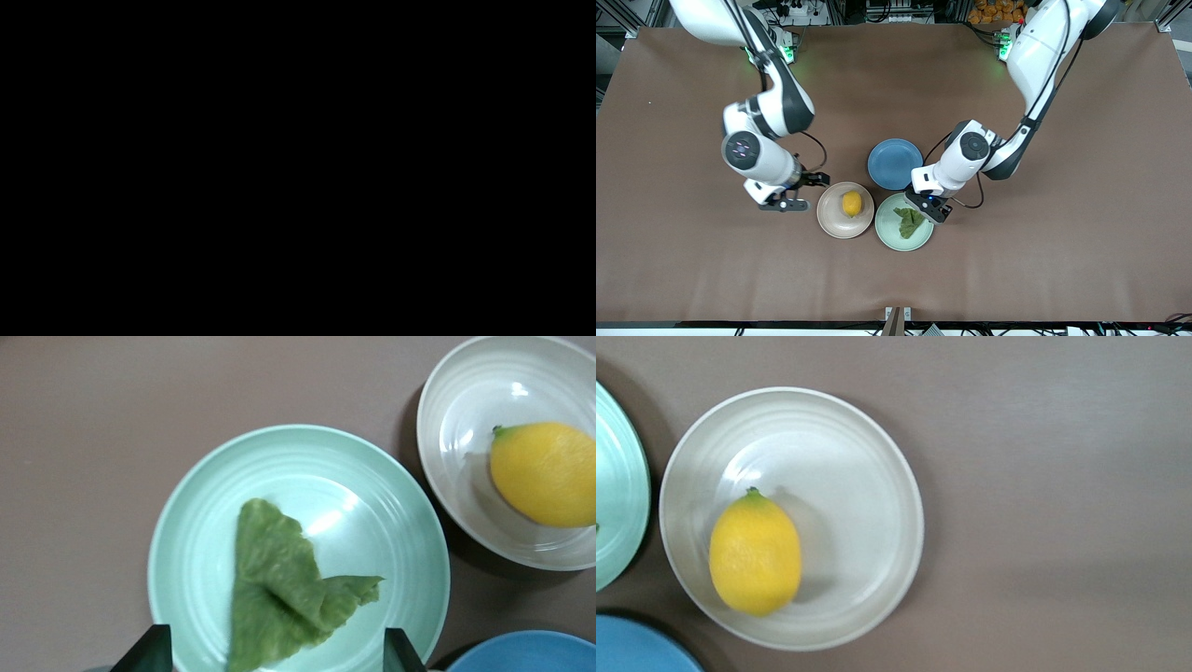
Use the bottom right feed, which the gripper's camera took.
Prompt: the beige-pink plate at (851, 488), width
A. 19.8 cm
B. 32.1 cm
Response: A

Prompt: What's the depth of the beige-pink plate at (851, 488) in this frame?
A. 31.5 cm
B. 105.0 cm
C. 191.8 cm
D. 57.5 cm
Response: A

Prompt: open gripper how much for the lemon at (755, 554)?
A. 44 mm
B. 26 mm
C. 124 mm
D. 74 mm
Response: D

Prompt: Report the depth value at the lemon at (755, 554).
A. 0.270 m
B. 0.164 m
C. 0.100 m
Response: A

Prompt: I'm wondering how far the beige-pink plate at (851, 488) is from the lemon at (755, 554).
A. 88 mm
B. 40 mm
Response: A

